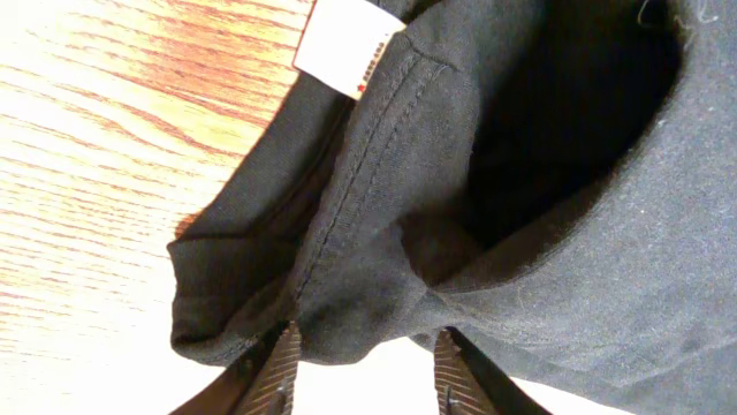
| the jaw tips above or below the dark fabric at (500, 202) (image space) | below |
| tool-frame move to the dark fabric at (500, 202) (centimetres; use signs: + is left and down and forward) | [-4.7, -1.6, 4.9] |
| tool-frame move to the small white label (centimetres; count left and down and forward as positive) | [0.5, -7.1, 5.9] |
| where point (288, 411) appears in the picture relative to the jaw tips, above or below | below |
